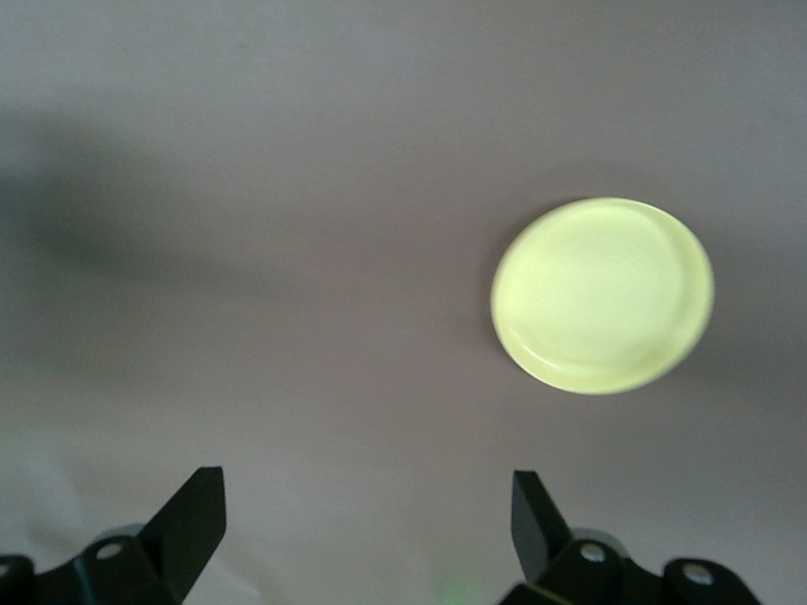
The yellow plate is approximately 19.0 centimeters in width.
